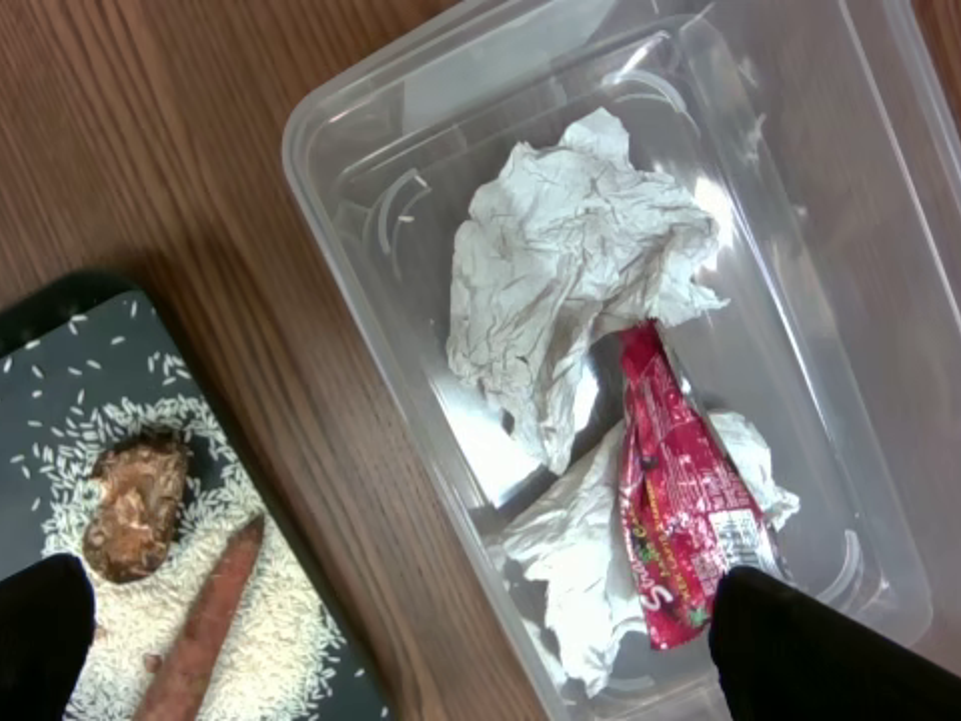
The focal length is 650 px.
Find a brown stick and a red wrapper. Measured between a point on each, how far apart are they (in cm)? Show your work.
Brown stick: at (177, 689), depth: about 28.7 cm
Red wrapper: at (693, 527), depth: about 27.3 cm
Gap across the image: about 23.6 cm
Depth gap = 28.7 - 27.3 = 1.4 cm
Total distance = sqrt(gap across the image^2 + depth gap^2) = sqrt(23.6^2 + 1.4^2) = 23.6 cm
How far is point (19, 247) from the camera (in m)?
0.29
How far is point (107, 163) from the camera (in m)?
0.29
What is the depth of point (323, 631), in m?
0.31
